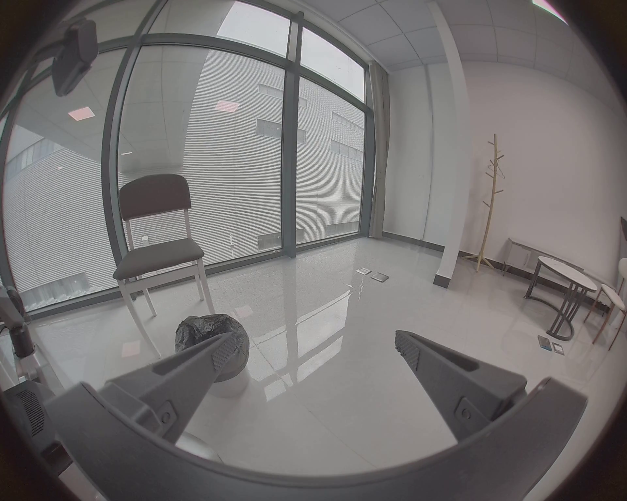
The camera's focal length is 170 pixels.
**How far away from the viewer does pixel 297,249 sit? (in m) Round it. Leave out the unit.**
1.89

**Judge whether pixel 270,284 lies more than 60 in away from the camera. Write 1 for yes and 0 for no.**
0

